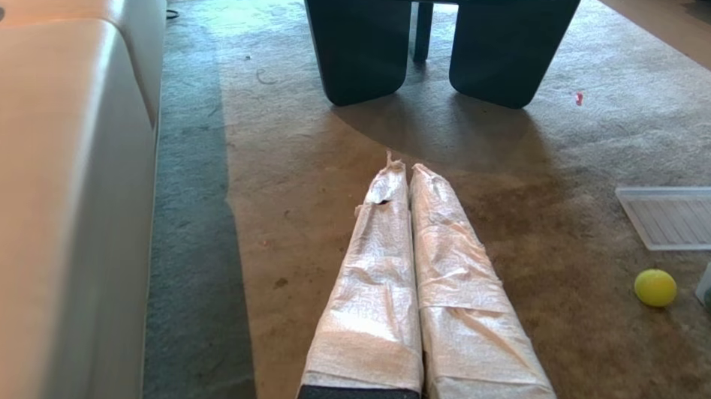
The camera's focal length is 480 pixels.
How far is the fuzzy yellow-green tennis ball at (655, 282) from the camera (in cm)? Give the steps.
Actual size ≈ 6.6 cm
Opposite edges: (655, 269), (655, 306)
Size in the image = 306 - 269 = 37 px
Distance = focal length * actual size / size in the image = 480 * 6.6 / 37 = 85.6 cm
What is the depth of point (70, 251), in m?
0.431
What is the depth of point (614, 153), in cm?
121.1
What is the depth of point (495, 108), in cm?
135.8
